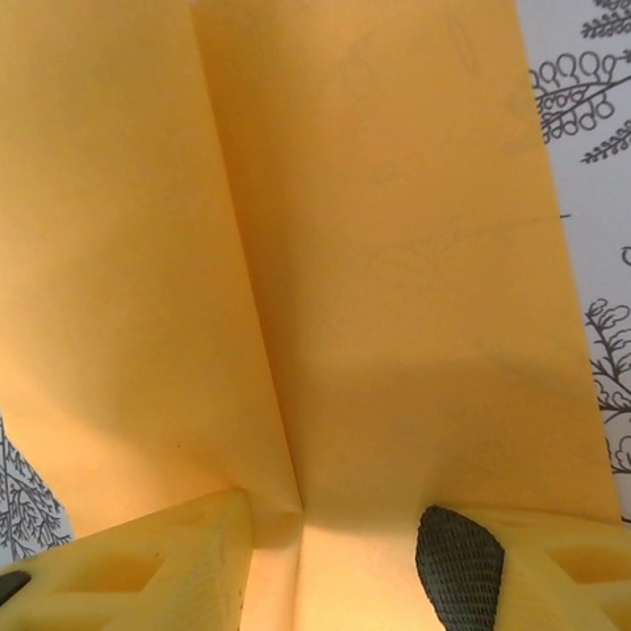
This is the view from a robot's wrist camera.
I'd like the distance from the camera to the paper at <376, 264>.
0.078 m

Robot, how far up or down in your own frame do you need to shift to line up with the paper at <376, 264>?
Up by 0.046 m

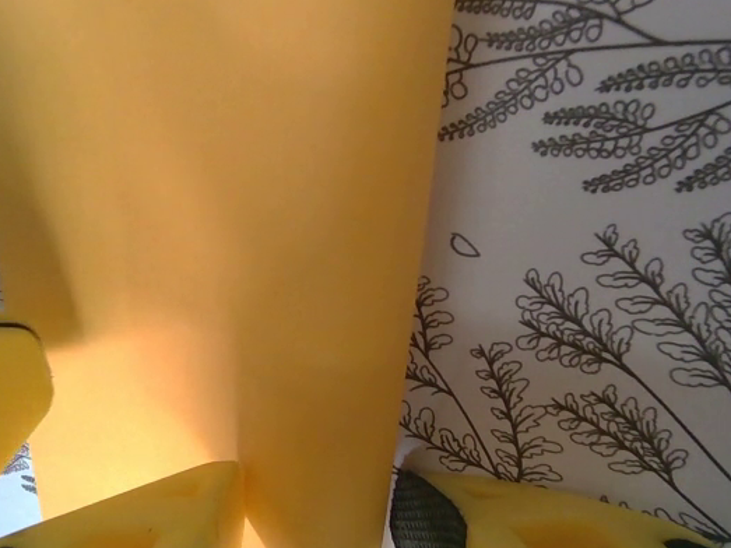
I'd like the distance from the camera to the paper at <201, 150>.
0.080 m

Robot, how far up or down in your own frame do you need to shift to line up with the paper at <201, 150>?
Up by 0.054 m

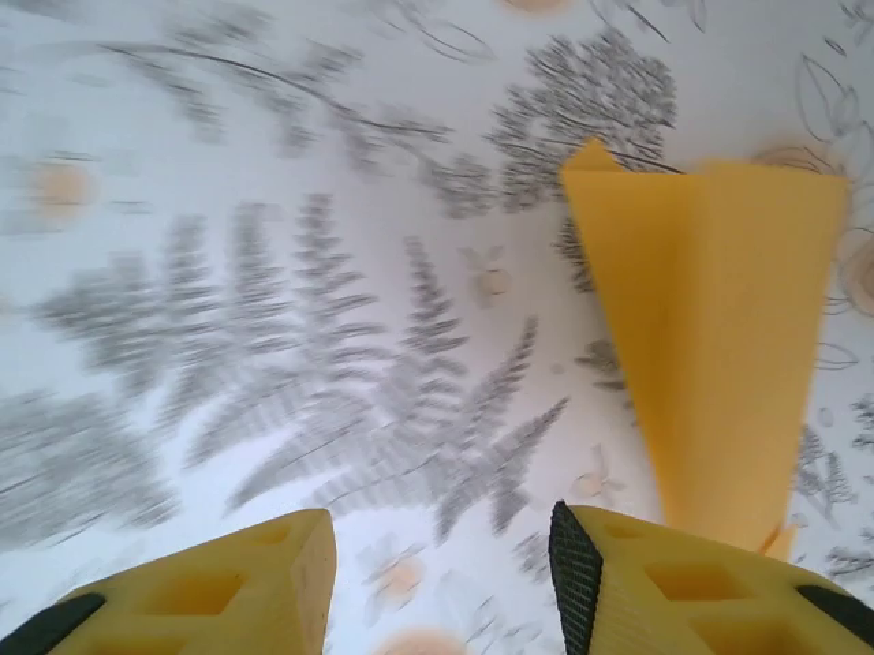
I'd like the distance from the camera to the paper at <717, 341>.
0.158 m

